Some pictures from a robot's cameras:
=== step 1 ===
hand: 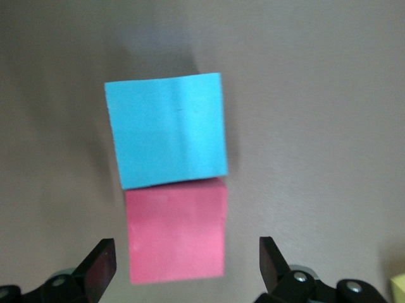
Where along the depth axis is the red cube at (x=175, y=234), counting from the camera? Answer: roughly 0.147 meters
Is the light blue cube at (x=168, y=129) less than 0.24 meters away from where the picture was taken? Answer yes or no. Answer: yes
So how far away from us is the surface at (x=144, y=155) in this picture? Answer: roughly 0.135 meters
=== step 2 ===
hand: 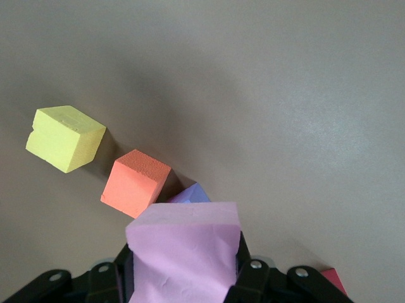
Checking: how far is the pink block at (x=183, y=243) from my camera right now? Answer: roughly 0.125 meters
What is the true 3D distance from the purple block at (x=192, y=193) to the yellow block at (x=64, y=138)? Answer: roughly 0.172 meters
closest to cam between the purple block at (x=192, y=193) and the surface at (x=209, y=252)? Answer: the surface at (x=209, y=252)
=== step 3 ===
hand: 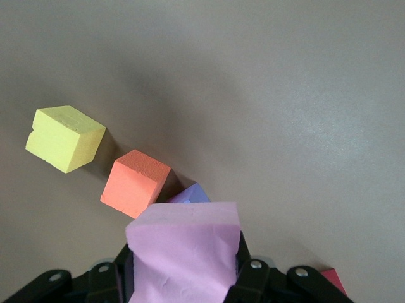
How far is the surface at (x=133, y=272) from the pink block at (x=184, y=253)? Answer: roughly 0.033 meters
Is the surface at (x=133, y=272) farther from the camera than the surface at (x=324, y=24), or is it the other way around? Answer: the surface at (x=324, y=24)
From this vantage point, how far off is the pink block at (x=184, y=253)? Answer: roughly 0.124 meters
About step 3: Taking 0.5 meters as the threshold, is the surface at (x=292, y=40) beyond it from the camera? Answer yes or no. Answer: no
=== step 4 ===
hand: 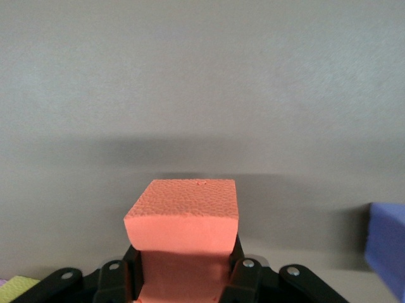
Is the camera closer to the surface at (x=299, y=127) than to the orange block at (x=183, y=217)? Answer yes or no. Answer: no
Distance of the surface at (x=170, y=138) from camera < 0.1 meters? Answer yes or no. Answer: no
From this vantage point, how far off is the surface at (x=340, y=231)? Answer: roughly 0.233 meters
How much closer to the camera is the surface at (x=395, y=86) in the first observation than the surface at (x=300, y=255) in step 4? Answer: 0.053 meters
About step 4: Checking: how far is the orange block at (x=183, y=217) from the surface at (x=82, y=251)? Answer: roughly 0.227 meters
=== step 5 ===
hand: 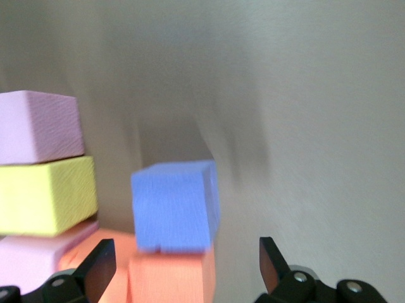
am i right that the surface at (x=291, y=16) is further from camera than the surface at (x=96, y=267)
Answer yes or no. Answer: yes
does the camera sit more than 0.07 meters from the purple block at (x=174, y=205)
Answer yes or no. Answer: yes
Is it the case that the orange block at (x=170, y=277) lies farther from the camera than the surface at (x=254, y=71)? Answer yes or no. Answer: no
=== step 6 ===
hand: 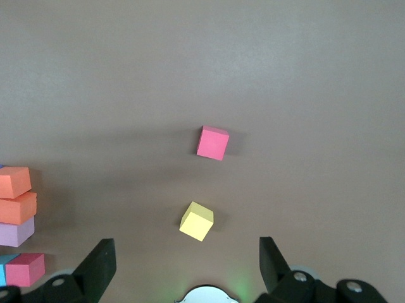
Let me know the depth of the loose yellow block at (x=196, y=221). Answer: roughly 0.588 meters
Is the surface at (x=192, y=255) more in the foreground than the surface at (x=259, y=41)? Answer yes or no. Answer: no
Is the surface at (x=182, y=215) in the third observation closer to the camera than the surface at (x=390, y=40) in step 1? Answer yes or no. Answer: yes
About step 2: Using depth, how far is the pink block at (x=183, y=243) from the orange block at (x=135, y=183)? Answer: roughly 0.186 meters
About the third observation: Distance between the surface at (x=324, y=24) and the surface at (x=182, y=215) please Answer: roughly 0.270 meters
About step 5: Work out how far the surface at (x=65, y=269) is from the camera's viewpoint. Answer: roughly 0.206 meters
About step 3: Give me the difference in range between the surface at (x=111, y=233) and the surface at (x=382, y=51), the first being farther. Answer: roughly 0.120 meters
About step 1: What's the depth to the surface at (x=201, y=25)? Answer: roughly 0.181 meters
